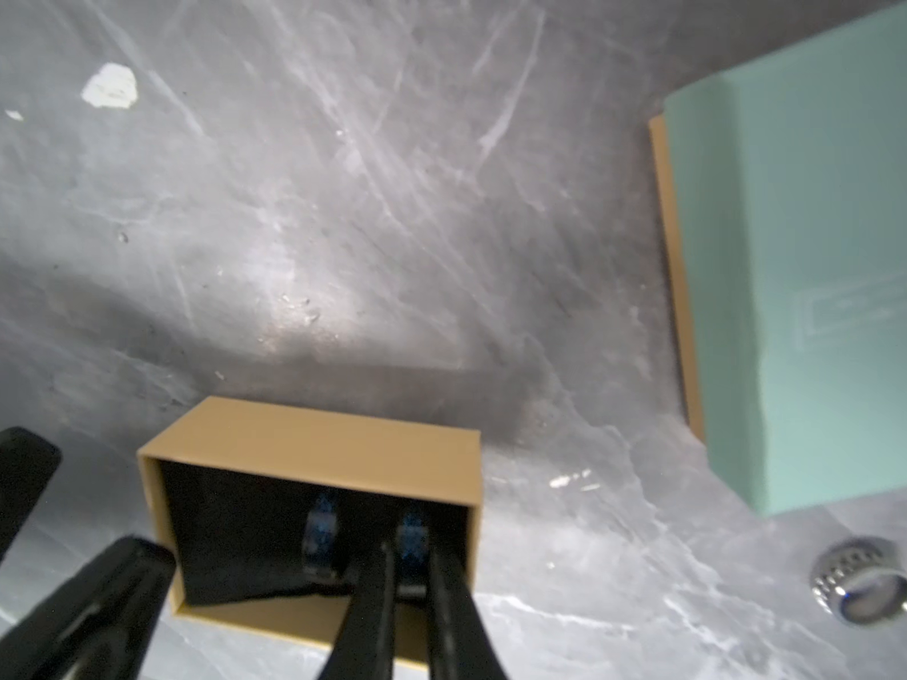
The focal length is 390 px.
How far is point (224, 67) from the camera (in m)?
0.085
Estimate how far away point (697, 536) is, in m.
0.114
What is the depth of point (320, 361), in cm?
10.5
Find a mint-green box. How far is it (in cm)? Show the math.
Position in the image: (815, 266)
Opposite edges: (791, 47), (791, 509)
Span in the image = 509 - 47 = 462 px
Actual span: about 7.8 cm
Distance from the camera = focal length * actual span / span in the image = 390 * 7.8 / 462 = 6.6 cm
